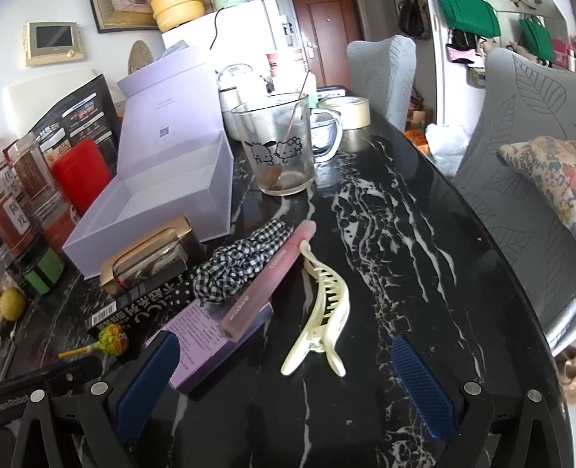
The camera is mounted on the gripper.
### State how much farther from the camera pixel (476,143) is than pixel (311,303).
19.8 centimetres

### Which object has the greater depth, pixel (246,100) or pixel (157,349)?
pixel (246,100)

### Of pixel (291,464) and pixel (252,348), which one is farther from the camera?
pixel (252,348)

### If I'm looking through this camera, how far away is pixel (218,164)?
29.0 centimetres

